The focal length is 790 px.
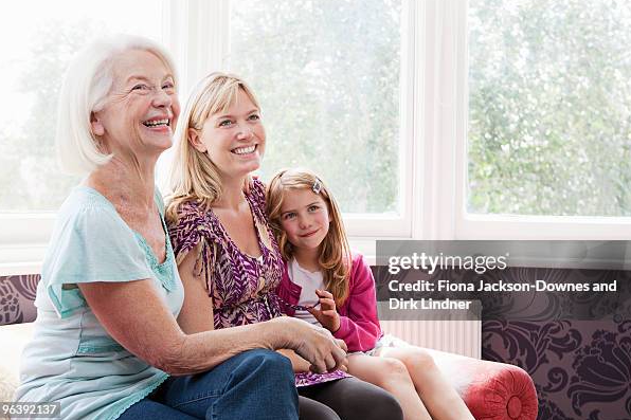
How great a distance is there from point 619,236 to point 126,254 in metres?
2.19

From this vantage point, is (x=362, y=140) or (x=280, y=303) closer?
(x=280, y=303)

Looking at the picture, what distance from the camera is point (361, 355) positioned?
7.17ft

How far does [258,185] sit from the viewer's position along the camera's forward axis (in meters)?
2.24

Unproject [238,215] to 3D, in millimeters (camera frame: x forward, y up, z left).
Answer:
(2071, -14, 200)

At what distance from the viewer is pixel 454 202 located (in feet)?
10.3

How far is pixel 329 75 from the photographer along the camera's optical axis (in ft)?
10.4

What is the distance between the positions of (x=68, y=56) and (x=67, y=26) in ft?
0.34

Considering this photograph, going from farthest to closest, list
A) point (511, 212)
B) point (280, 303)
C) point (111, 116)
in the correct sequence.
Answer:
point (511, 212) → point (280, 303) → point (111, 116)

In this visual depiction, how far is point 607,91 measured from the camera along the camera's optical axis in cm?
316

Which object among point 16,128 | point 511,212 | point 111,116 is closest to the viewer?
point 111,116

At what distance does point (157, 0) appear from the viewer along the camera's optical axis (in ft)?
9.79

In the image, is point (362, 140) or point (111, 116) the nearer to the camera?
point (111, 116)

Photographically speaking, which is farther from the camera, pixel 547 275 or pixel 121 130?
pixel 547 275

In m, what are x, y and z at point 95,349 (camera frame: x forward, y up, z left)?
(1.58, -0.28, 0.44)

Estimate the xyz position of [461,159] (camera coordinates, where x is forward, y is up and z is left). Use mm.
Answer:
(3148, 202, -577)

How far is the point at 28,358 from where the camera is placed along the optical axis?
5.24ft

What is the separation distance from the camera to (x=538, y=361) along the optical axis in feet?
10.3

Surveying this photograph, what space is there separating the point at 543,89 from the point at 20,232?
6.74 ft

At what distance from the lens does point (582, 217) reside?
3.19m

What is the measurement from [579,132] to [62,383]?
2.35 m

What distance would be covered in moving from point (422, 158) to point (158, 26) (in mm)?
1130

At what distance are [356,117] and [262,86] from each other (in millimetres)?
400
